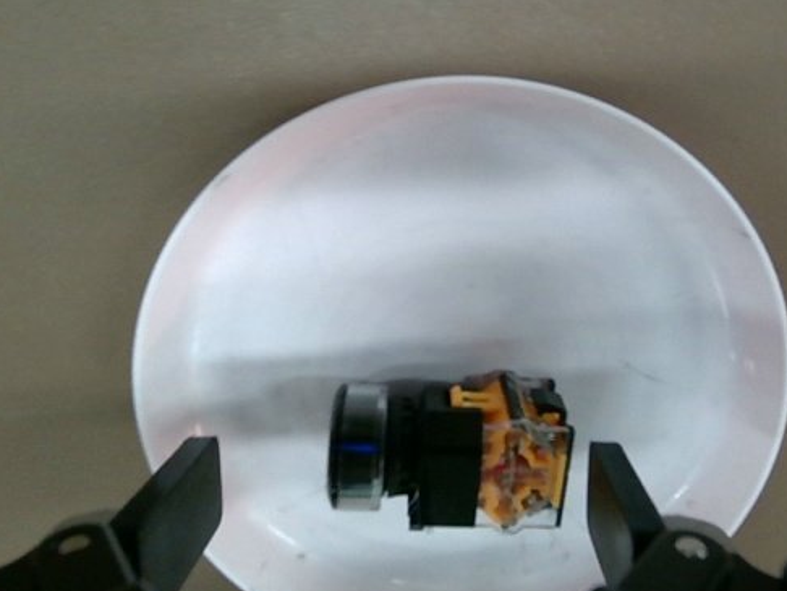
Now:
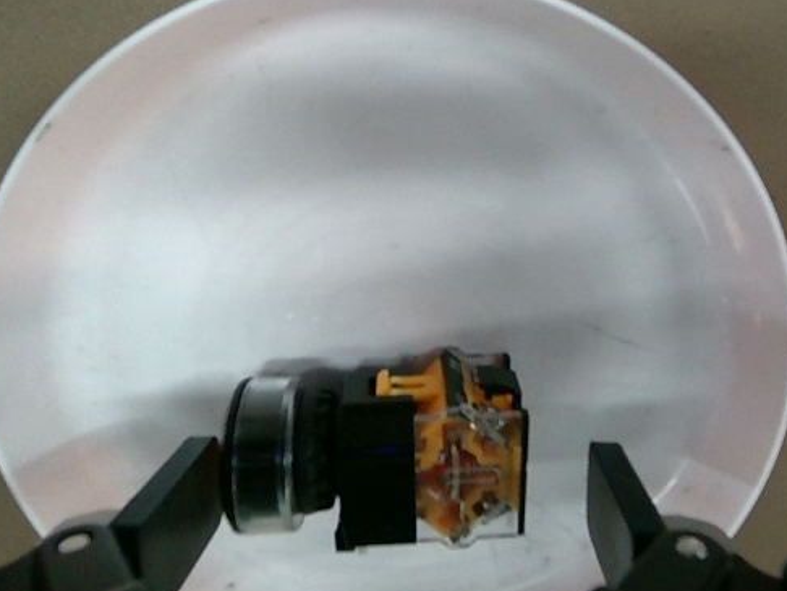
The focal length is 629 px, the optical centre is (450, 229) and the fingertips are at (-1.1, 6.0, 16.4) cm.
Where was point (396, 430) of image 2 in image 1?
[469, 435]
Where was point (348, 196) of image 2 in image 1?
[438, 244]
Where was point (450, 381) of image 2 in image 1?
[510, 398]
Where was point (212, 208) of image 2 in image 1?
[328, 245]
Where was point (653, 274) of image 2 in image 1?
[676, 324]
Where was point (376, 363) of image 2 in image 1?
[446, 379]
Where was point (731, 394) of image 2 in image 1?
[733, 425]
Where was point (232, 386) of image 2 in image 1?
[329, 388]
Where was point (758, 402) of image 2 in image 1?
[755, 433]
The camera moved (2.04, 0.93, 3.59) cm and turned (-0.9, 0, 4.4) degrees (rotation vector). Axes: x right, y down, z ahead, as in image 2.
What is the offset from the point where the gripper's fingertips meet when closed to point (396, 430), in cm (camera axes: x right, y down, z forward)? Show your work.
In image 1: (469, 435)
Lens distortion: small
Without the rotation = (469, 435) rotated by (0.9, 0, -4.4) degrees = (484, 422)
Parallax in x = 484 − 396 = 88 px
Pixels from centre = 484 − 450 = 34 px
Depth = (focal length × move right − pixels from centre × move ahead) / parallax = (629 × 2.04 − 34 × 3.59) / 88 = (1283.16 − 122.06) / 88 = 1161.1 / 88 = 13.2 cm
Right of the camera = (x − centre x) × depth / focal length = (396 − 450) × 13.2 / 629 = -1.1 cm
Down from the camera = (y − centre y) × depth / focal length = (430 − 229) × 13.2 / 629 = 4.2 cm
Offset = (right, down, depth) − fingertips = (-1.1, 4.2, 13.2) − (-1.1, 6.0, 16.4) = (0.0, -1.8, -3.2) cm
Between the fingers? no
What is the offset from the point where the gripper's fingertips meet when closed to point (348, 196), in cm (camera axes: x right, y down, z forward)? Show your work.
In image 1: (438, 244)
Lens distortion: small
Without the rotation = (438, 244) rotated by (0.9, 0, -4.4) degrees = (439, 235)
Parallax in x = 439 − 348 = 91 px
Pixels from centre = 439 − 450 = -11 px
Depth = (focal length × move right − pixels from centre × move ahead) / parallax = (629 × 2.04 − (-11) × 3.59) / 91 = (1283.16 − (-39.49)) / 91 = 1322.65 / 91 = 14.5 cm
Right of the camera = (x − centre x) × depth / focal length = (348 − 450) × 14.5 / 629 = -2.4 cm
Down from the camera = (y − centre y) × depth / focal length = (196 − 229) × 14.5 / 629 = -0.8 cm
Offset = (right, down, depth) − fingertips = (-2.4, -0.8, 14.5) − (-1.1, 6.0, 16.4) = (-1.3, -6.8, -1.9) cm
Between the fingers? no
